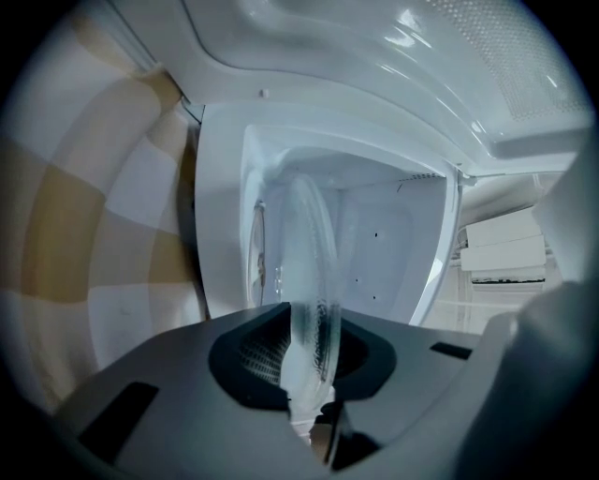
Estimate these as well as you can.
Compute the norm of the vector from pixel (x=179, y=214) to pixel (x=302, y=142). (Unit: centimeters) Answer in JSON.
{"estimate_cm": 9.4}
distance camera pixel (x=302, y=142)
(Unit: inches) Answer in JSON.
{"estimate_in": 3.4}
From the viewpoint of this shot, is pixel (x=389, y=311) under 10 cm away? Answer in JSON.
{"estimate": false}
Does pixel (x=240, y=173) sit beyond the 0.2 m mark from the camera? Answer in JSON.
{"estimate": false}
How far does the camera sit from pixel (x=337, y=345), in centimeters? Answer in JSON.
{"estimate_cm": 6.9}
